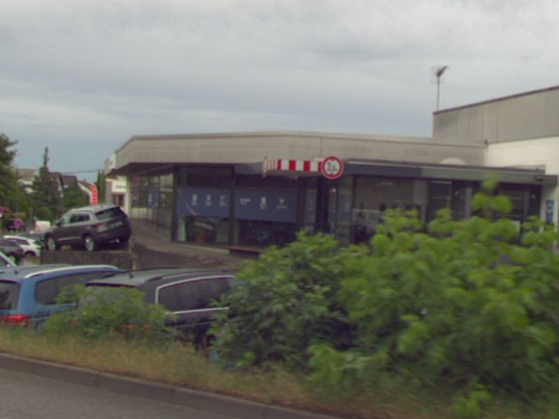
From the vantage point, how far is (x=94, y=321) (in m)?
9.10

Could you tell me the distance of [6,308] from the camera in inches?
435

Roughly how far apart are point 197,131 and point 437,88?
31.3ft

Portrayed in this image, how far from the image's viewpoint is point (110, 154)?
4917 cm

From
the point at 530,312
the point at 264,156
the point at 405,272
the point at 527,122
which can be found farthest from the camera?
the point at 264,156

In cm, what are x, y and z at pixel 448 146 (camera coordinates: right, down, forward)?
(562, -205, 2832)

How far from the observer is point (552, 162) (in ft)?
80.9

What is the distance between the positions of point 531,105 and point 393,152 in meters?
4.59

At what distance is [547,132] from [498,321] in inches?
789

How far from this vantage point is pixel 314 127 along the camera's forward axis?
27.0 m

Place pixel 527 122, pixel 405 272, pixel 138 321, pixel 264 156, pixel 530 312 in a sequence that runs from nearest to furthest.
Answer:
pixel 530 312 < pixel 405 272 < pixel 138 321 < pixel 527 122 < pixel 264 156

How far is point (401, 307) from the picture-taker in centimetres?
681

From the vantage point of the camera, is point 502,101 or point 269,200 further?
point 269,200

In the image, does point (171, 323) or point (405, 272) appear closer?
point (405, 272)

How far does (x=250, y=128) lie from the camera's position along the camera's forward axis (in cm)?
2813

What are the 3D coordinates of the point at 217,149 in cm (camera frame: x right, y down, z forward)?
(-215, -204, 2941)

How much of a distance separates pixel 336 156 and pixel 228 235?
1266 centimetres

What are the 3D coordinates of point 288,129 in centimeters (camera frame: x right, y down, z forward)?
(28, -246, 2700)

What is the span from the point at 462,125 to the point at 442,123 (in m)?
1.70

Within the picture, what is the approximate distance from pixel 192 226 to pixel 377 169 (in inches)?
474

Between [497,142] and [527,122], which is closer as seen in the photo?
[527,122]

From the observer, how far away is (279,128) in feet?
89.6

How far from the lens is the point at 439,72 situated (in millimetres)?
32800
